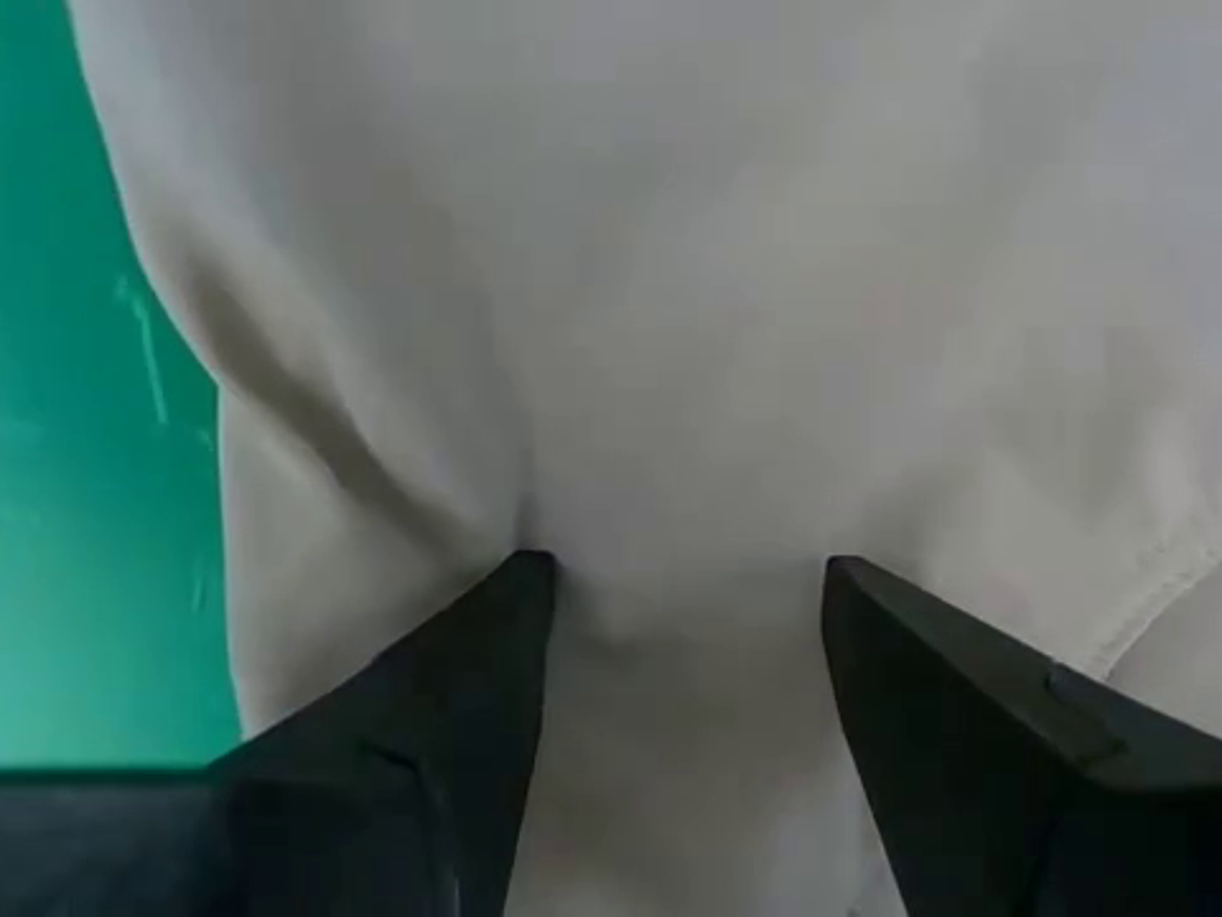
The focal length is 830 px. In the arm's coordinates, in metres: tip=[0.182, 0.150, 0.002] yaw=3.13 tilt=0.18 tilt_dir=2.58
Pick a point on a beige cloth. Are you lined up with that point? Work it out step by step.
Beige cloth: at (823, 281)
Where the gripper would land: (690, 589)
Error right in the image: about 0.017 m
Error up in the image: about 0.039 m
Image right, in the arm's axes = (cos(yaw), sin(yaw)) = (cos(3.13), sin(3.13)) = (-1.000, 0.012)
Image up, in the arm's axes = (-sin(yaw), cos(yaw)) = (-0.012, -1.000)
Move = error right * image right + error up * image up = 0.017 * (-1.000, 0.012) + 0.039 * (-0.012, -1.000) = (-0.017, -0.039) m
New position = tip + move = (0.182, 0.150) + (-0.017, -0.039) = (0.165, 0.111) m
Distance to move = sqrt((-0.017)^2 + (-0.039)^2) = 0.043 m
Lined up (within 0.02 m)? 0.043 >= 0.02, so no
